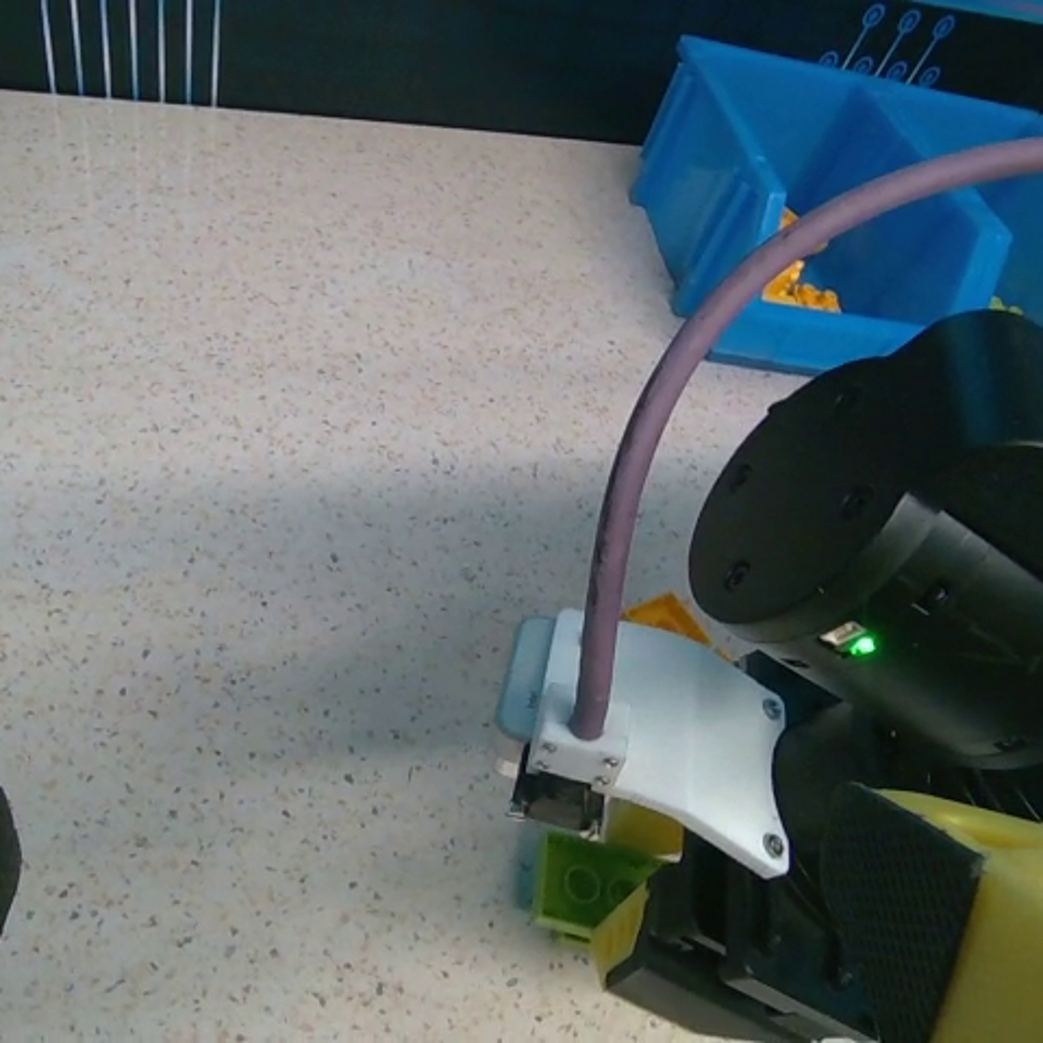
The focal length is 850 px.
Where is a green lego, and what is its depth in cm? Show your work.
Pixel: (585, 878)
Edge pixels: (578, 938), (603, 843)
Apparent span = sqrt((603 - 578)^2 + (938 - 843)^2) = 98 px
Actual span: about 3.4 cm
Distance from the camera = focal length * actual span / apparent span = 850 * 3.4 / 98 = 29.5 cm
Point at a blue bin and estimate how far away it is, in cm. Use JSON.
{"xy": [941, 250], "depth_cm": 53.2}
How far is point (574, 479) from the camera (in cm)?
45.9
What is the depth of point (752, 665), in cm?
25.3
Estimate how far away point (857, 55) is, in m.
0.71
